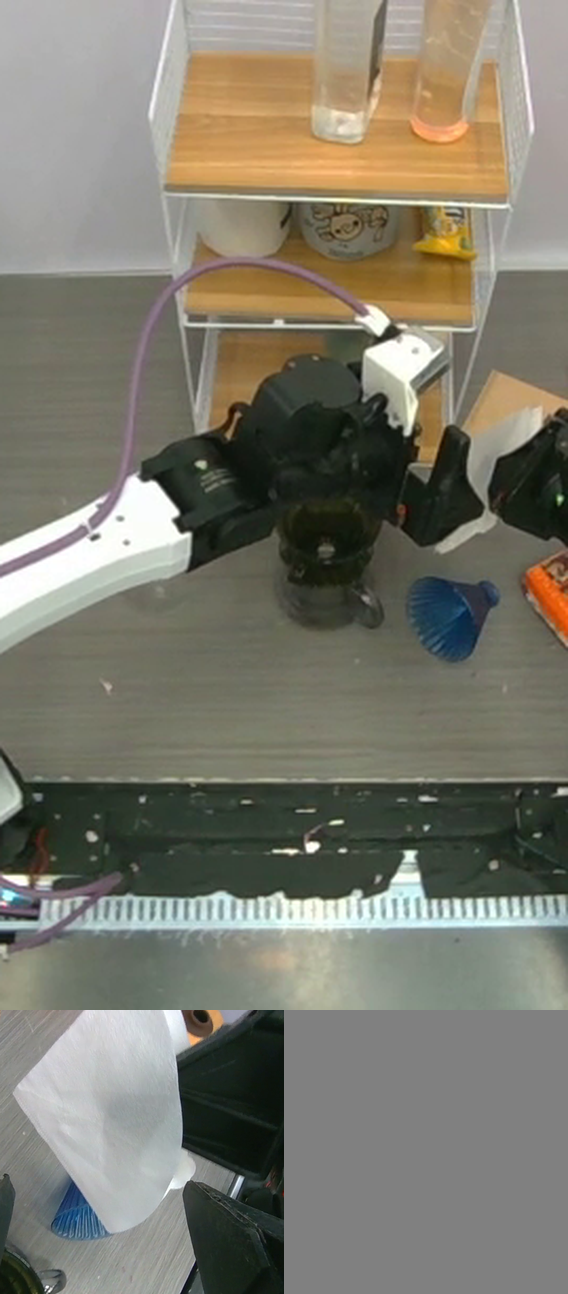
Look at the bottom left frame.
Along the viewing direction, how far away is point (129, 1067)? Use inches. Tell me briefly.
The estimated depth of point (129, 1067) from the camera is 5.6 in.

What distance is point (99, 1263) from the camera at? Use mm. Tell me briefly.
Point (99, 1263) appears at a camera distance of 373 mm.

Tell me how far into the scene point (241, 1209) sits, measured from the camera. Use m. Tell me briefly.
Seen from the camera, point (241, 1209) lies at a depth of 0.105 m.

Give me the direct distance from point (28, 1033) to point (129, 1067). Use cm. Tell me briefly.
The estimated distance from point (129, 1067) to point (28, 1033) is 33.8 cm.

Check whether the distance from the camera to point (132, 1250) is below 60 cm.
yes

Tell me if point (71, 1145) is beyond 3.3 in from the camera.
yes

